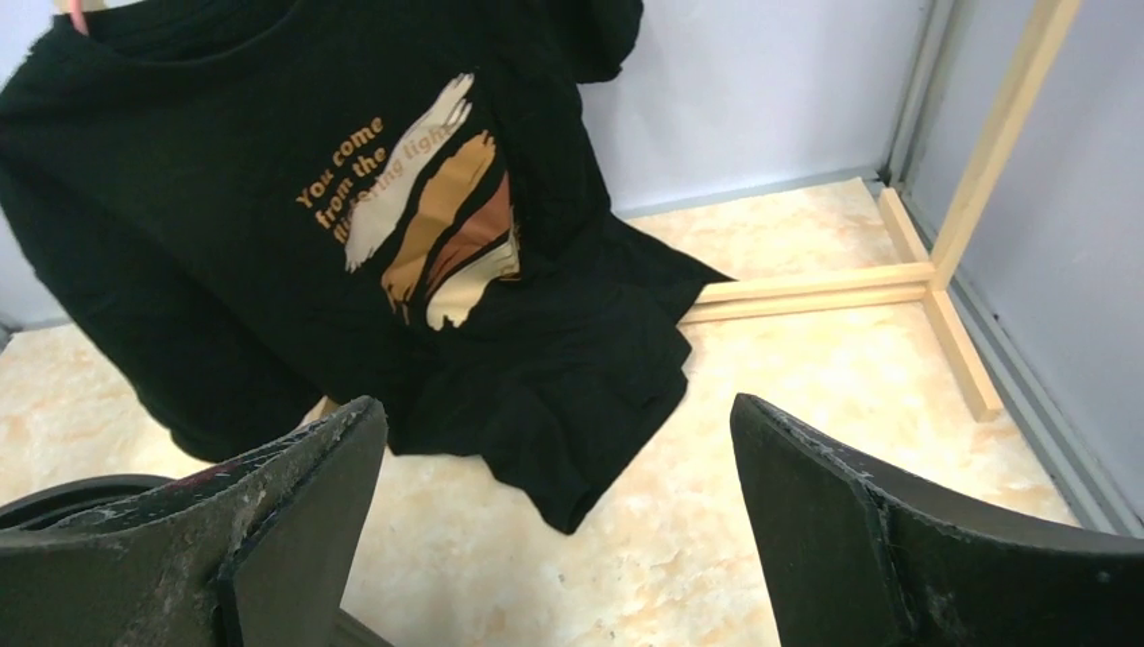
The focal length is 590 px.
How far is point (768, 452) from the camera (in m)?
0.12
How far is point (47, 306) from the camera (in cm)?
77.8
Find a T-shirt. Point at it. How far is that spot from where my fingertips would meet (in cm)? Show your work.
Where the fingertips would meet: pixel (556, 408), depth ~ 14.9 cm
T-shirt: pixel (270, 229), depth ~ 38.8 cm
Ahead = object depth - fingertip depth = 38.8 - 14.9 = 23.9 cm
Right of the fingertips ~ -19.8 cm
Down from the fingertips ~ -8.6 cm
Distance = sqrt(ahead**2 + right**2 + down**2) = sqrt(23.9**2 + (-19.8)**2 + (-8.6)**2) = 32.2 cm
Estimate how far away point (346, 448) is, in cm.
12.3
